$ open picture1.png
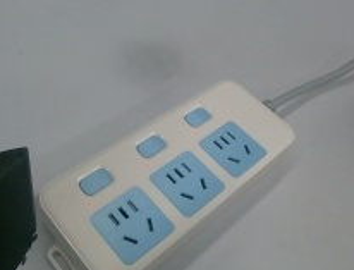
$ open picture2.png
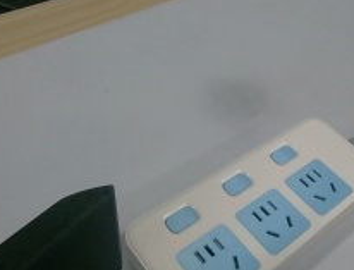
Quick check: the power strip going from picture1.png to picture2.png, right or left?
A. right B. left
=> A. right
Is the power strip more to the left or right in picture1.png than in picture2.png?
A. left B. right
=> A. left
